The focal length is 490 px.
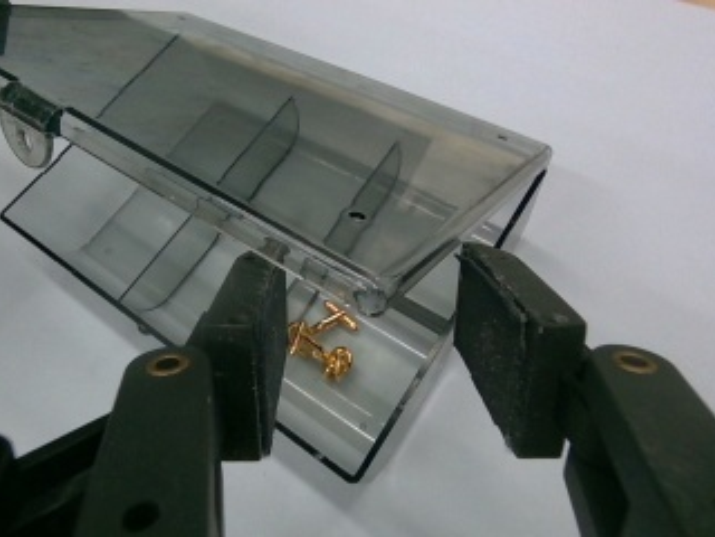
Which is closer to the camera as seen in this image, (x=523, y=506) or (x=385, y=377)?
(x=523, y=506)

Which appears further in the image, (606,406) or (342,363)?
(342,363)

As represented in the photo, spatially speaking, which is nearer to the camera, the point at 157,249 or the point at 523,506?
the point at 523,506

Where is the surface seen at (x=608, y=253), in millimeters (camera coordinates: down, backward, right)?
(-6, -200, 103)

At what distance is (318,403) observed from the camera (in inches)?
7.39

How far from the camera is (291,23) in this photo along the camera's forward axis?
0.965 feet

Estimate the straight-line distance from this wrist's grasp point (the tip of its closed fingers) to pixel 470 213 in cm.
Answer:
3.0

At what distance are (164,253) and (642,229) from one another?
213 millimetres

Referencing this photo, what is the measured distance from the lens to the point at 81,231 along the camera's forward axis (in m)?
0.245

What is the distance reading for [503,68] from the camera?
9.96 inches

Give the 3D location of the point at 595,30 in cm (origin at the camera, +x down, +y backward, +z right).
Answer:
(-12.5, -25.5, 12.4)

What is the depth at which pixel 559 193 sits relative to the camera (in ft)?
0.709

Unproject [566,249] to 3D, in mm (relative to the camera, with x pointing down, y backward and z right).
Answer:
(-8, -204, 87)

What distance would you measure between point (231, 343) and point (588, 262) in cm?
17.1

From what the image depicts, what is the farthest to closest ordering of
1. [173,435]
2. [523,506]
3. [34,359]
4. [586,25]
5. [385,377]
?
[586,25], [34,359], [385,377], [523,506], [173,435]

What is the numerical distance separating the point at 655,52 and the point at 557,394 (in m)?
0.242

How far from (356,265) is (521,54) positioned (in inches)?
8.00

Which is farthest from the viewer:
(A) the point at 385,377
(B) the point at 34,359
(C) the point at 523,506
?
(B) the point at 34,359

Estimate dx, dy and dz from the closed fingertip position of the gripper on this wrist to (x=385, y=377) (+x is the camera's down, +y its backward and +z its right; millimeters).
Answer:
(36, -77, 5)

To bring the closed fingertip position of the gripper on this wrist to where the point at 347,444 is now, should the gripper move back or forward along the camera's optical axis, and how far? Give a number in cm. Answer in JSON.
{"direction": "forward", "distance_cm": 6.7}

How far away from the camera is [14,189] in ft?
0.881

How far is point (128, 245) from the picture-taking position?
236 mm

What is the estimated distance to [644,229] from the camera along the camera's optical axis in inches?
7.98

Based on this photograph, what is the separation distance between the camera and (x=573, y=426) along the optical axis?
7.1 cm

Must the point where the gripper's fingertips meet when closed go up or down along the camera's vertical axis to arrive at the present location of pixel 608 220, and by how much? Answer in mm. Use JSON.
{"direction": "up", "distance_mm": 27}

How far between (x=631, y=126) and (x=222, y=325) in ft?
0.739

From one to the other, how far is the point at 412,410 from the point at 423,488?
2.8 centimetres
